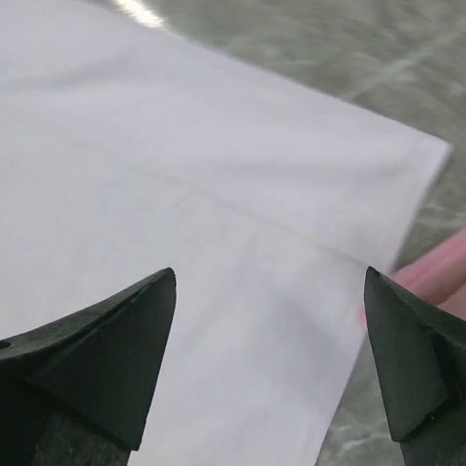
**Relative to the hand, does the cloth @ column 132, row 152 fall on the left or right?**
left

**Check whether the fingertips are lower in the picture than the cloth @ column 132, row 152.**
yes

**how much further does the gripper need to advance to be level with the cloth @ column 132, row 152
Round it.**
14 centimetres

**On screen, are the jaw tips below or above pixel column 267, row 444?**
above

